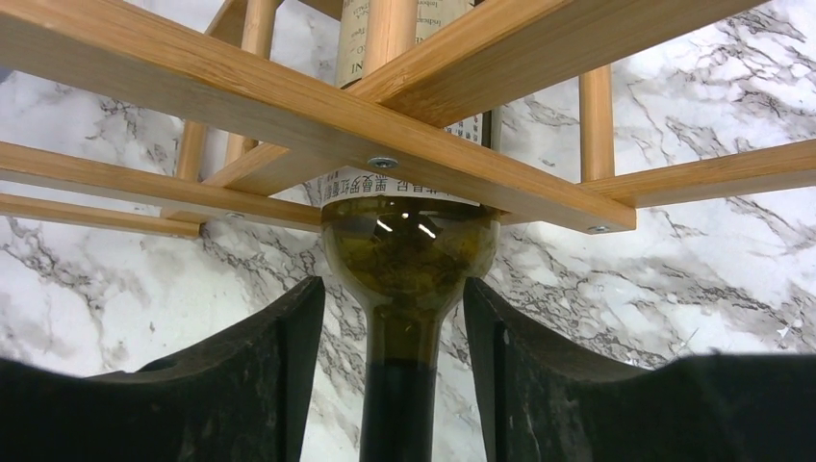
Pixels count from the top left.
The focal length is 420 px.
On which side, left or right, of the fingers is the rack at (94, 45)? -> Hmm, left.
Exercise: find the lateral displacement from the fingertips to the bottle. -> Best guess: 0.005 meters to the right.
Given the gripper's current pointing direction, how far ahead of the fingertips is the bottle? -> About 0.012 meters, forward only.
